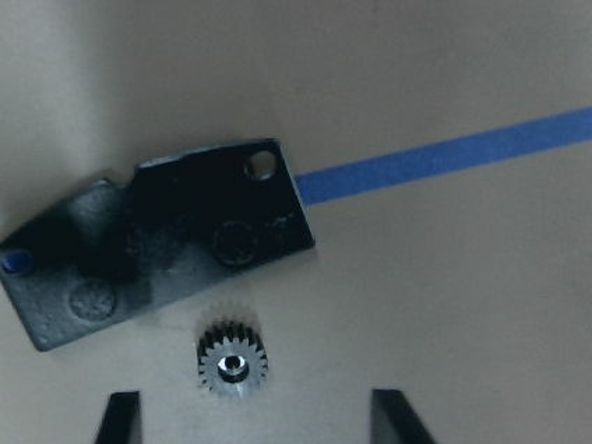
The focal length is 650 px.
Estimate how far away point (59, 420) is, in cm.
20.8
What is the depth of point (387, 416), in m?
0.14
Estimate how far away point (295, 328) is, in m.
0.21
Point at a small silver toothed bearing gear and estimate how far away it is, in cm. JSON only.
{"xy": [233, 363], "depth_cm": 20.1}
